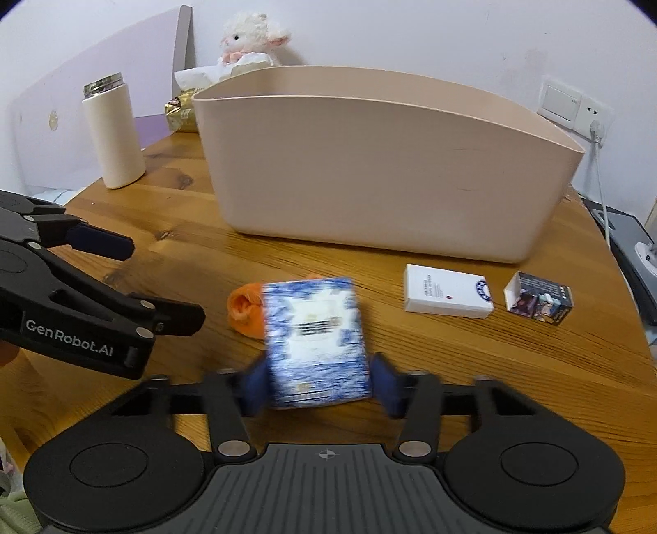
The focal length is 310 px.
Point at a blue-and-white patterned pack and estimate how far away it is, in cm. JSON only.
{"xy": [316, 341], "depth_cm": 12.8}
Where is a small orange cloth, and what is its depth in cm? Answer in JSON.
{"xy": [246, 308], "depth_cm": 16.3}
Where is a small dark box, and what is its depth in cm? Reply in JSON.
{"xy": [539, 302], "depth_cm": 17.0}
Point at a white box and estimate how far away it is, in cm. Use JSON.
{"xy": [447, 296], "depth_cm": 17.9}
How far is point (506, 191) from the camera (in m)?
0.163
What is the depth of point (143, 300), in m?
0.120
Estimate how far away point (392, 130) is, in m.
0.146
